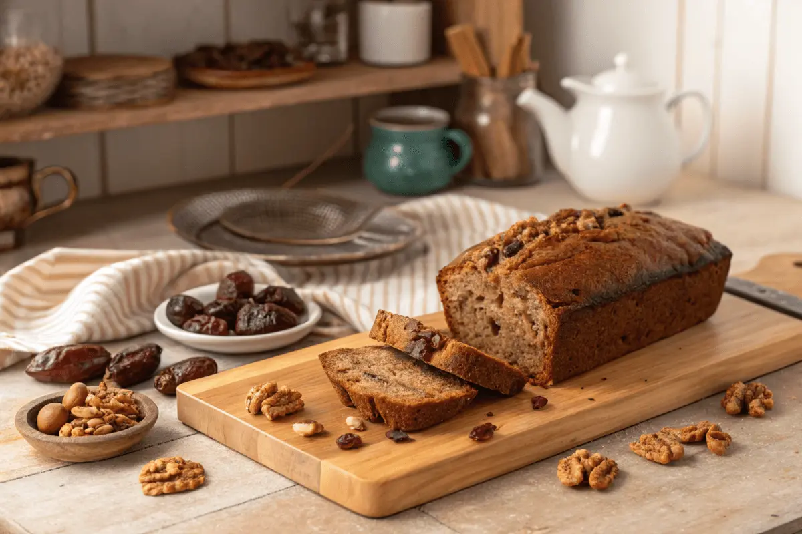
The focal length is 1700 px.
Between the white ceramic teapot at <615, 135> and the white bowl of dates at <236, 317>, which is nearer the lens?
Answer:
white bowl of dates
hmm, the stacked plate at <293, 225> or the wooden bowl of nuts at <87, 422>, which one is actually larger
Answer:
stacked plate
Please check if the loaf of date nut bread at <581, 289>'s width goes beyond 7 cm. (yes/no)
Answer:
yes
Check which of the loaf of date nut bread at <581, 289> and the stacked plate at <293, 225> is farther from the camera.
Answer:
stacked plate
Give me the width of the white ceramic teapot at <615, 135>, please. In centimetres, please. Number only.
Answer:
18
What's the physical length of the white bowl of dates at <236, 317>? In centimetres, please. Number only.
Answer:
13
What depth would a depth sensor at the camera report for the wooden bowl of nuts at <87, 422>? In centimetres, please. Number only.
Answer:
113
